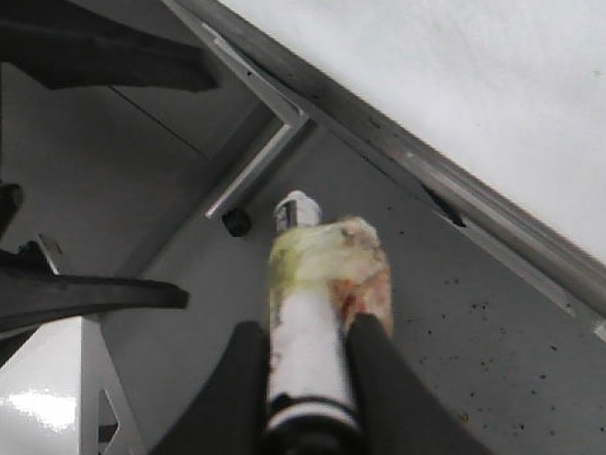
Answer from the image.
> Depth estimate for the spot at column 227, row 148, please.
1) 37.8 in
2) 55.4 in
2)
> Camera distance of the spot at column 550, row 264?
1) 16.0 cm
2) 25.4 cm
2)
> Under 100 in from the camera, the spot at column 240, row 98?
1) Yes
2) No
1)
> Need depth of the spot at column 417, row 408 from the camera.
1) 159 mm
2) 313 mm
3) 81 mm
3)
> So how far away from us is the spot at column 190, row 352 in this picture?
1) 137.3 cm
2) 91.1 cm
1)
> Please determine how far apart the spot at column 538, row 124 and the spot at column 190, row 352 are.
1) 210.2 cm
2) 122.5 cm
2)
